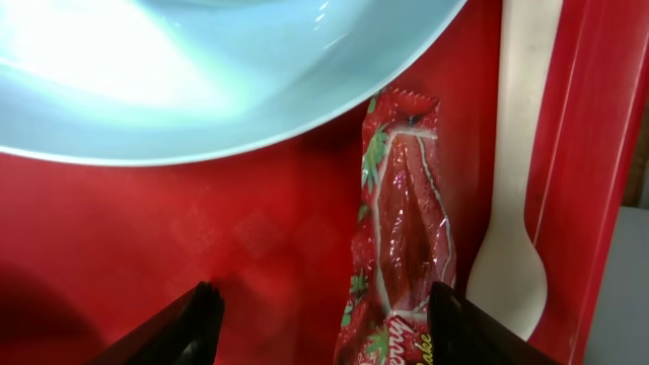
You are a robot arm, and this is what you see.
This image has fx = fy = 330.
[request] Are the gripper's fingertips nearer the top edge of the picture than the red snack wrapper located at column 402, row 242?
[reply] No.
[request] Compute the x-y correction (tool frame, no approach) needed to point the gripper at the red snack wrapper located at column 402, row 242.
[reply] Right: 2.4cm; up: 1.3cm.
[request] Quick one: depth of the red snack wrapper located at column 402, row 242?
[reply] Roughly 9.9cm.
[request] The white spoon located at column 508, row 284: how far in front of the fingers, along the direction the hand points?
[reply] Roughly 1.4cm.
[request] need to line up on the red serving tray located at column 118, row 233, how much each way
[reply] Left: 5.6cm; up: 2.0cm.
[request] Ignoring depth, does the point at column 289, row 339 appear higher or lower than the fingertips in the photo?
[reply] Lower.
